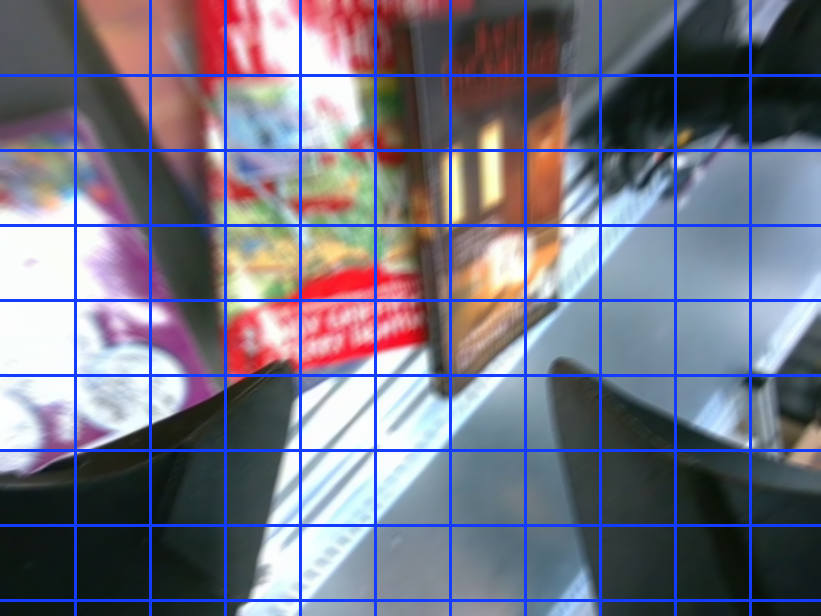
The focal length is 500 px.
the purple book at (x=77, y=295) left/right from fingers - Left by 6 in
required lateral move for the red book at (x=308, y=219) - Left
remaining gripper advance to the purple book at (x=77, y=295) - 2 in
